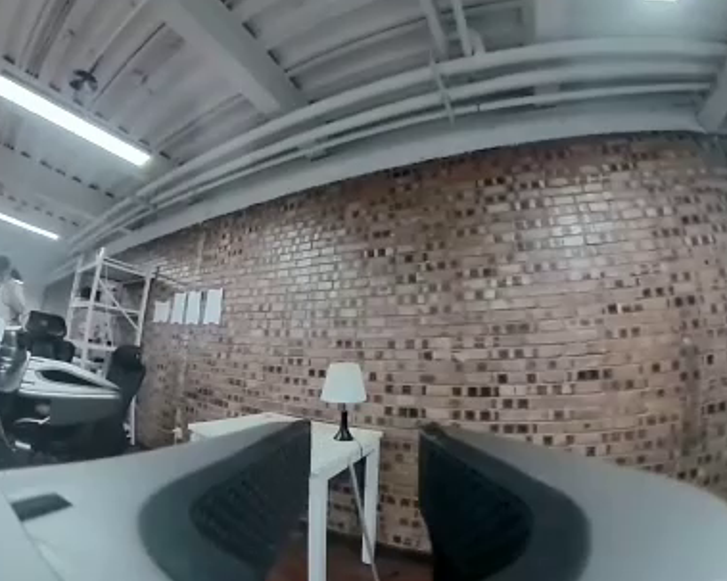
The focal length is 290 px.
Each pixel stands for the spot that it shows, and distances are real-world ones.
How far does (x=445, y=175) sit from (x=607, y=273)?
1.010 metres

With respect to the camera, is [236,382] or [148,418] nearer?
[236,382]

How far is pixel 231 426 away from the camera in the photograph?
129.8cm

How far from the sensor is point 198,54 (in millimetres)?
1380

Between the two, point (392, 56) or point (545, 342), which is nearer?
point (545, 342)

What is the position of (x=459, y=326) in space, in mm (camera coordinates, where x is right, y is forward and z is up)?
(472, 1376, -182)

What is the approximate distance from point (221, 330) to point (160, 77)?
1927 millimetres

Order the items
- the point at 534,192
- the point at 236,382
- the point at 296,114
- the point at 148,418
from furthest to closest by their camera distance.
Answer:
1. the point at 148,418
2. the point at 236,382
3. the point at 296,114
4. the point at 534,192

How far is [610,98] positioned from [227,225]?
2959mm

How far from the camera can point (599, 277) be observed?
3.712 ft

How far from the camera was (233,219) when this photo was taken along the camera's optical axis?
91.00 inches

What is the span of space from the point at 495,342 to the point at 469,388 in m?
0.254

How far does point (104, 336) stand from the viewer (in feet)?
8.772

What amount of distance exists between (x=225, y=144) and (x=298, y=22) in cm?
95.4

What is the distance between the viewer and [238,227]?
7.382 feet

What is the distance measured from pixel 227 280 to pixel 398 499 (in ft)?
6.232

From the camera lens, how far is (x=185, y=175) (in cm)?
228.2

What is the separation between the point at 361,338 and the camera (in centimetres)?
158.4

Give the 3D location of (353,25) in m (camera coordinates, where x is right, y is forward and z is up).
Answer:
(-0.062, 1.267, 1.488)

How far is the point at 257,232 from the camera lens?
2.128m

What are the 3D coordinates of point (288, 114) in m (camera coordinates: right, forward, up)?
(-0.458, 1.548, 1.066)

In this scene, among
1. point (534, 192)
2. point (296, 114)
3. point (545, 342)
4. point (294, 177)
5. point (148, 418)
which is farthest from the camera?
point (148, 418)

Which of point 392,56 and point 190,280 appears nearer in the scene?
point 392,56
